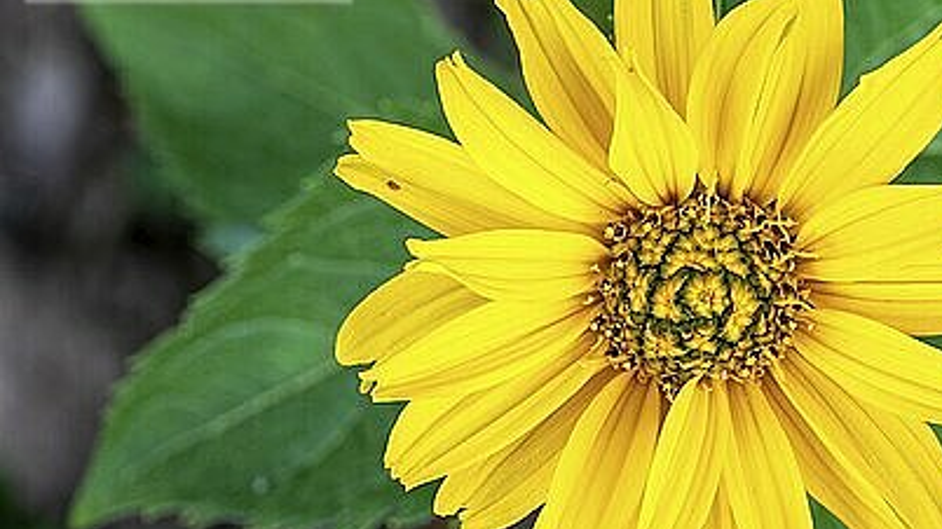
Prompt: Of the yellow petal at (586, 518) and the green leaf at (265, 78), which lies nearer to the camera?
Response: The yellow petal

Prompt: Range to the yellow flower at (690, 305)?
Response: 223 mm

